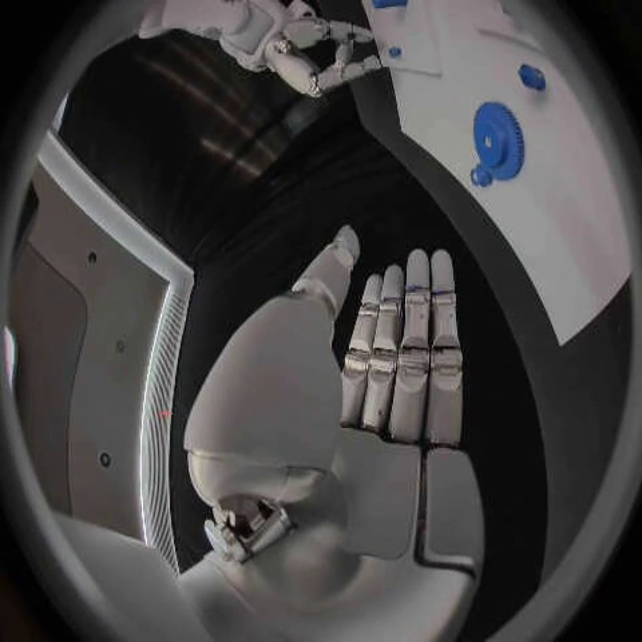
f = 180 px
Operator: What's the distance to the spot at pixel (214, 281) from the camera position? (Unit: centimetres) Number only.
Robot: 138.8
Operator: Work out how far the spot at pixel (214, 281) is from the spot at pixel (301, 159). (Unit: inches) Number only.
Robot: 42.1
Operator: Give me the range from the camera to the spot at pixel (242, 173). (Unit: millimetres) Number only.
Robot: 1086
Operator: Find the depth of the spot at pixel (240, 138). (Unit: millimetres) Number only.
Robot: 880
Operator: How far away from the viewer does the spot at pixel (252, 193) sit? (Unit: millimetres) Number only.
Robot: 1238
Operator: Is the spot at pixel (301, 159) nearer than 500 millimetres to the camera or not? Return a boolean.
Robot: False
